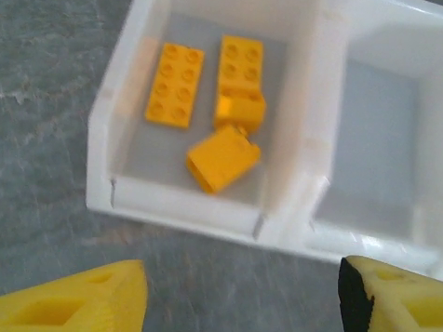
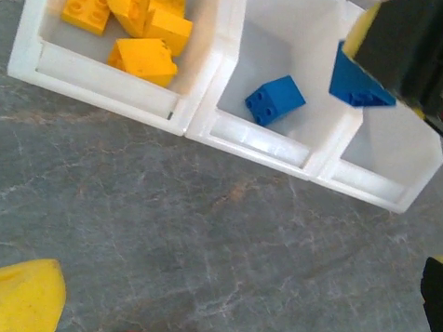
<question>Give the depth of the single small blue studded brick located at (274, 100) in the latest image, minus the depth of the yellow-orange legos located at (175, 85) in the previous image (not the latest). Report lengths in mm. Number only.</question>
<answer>53</answer>
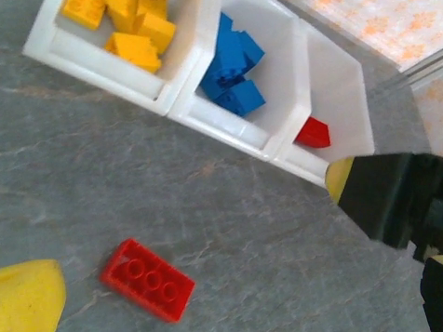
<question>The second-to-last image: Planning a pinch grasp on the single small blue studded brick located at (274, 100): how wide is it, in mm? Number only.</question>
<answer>34</answer>
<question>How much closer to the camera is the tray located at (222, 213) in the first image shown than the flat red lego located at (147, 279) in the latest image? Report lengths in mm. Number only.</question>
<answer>46</answer>
